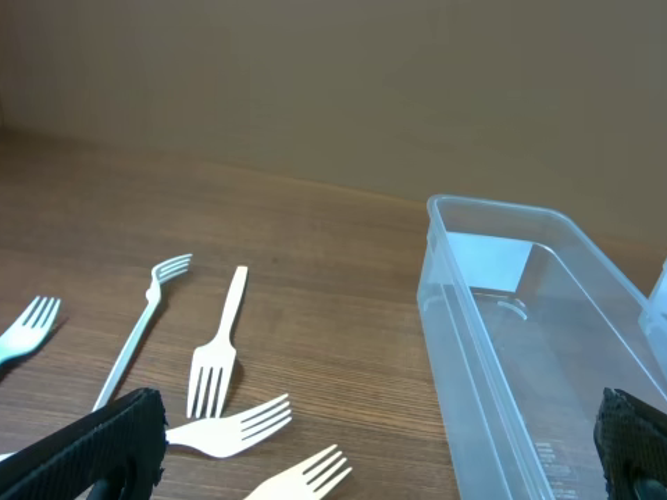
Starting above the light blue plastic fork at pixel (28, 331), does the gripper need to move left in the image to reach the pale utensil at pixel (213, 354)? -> no
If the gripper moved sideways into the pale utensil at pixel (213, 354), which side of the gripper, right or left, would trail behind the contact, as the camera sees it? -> right
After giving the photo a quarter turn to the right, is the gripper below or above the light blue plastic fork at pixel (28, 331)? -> below
